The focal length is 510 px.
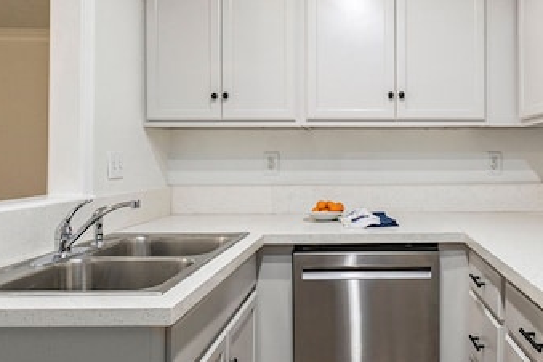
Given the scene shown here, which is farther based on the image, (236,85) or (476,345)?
(236,85)

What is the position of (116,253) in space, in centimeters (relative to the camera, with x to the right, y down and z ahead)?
(-56, 27, 206)

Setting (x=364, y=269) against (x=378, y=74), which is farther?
(x=378, y=74)

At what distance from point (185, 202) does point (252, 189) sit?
36 cm

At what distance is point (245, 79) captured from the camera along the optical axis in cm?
253

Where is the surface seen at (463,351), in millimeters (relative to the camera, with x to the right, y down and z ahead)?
(774, 690, 1998)

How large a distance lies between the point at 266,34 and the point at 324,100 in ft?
1.39

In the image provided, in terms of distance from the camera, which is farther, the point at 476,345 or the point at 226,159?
the point at 226,159

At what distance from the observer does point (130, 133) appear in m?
2.46

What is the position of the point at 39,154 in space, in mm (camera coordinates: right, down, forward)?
(-2180, -268, 5452)

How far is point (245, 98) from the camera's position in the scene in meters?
2.53

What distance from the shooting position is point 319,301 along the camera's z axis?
6.78 feet

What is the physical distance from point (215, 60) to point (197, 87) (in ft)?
0.51

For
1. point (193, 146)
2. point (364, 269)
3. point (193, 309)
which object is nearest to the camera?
point (193, 309)

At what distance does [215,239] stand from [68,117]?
0.69m

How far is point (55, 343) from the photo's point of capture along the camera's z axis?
1.23m

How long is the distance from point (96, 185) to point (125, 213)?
0.89ft

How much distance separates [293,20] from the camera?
2.48 m

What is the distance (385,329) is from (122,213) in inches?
47.5

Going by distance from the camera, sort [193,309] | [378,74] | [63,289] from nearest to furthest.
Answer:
[193,309] < [63,289] < [378,74]

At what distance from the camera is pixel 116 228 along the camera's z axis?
228 cm

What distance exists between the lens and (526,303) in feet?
4.16

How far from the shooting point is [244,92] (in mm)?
2531
